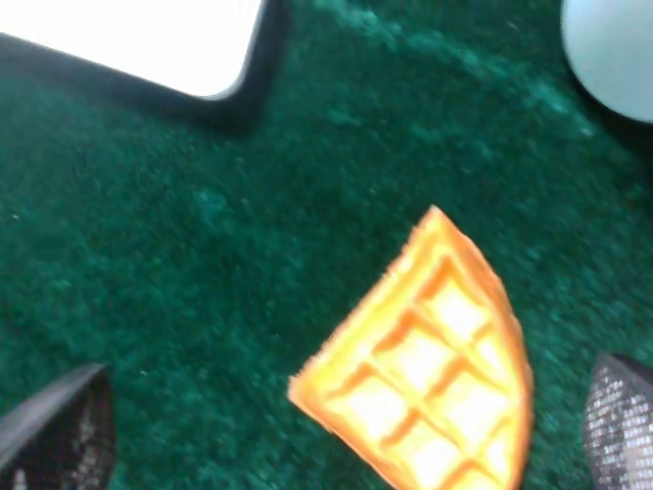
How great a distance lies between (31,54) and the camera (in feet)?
0.789

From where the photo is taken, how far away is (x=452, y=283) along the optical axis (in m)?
0.200

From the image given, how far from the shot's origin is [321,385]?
204 mm

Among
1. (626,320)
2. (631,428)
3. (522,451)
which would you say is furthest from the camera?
(626,320)

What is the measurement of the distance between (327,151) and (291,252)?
4.1 cm

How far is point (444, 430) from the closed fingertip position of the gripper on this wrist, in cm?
8.8

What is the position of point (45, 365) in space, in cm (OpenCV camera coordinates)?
(-11.0, 4.6, 24.5)

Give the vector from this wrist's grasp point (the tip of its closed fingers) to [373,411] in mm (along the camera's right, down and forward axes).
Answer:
(11, 22, 80)

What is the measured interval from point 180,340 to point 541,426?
0.140m

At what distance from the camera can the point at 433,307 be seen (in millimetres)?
200

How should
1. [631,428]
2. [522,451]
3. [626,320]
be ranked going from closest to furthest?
[631,428]
[522,451]
[626,320]

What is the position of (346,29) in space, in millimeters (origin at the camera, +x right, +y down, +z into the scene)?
(8, -82, 231)

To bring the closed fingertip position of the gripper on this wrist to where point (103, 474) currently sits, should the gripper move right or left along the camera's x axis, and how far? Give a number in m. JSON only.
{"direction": "left", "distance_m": 0.046}

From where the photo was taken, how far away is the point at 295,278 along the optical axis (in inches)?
9.28

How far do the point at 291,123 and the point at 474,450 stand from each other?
132 mm

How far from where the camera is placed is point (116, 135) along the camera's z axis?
9.42 inches

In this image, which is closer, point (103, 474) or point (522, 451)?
point (103, 474)

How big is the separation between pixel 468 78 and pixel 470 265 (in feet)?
0.243

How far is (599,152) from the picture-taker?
22.6cm

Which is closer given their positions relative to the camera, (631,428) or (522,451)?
(631,428)

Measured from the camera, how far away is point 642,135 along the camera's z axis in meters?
0.224

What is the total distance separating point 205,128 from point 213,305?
0.068 metres

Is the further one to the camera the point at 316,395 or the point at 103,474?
the point at 316,395

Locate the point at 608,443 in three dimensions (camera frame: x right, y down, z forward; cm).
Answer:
(5.0, 3.4, 11.0)

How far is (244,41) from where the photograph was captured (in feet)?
0.746

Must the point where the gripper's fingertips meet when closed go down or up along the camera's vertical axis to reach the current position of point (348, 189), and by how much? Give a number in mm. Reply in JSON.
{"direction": "up", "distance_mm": 53}

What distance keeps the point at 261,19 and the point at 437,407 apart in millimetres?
153
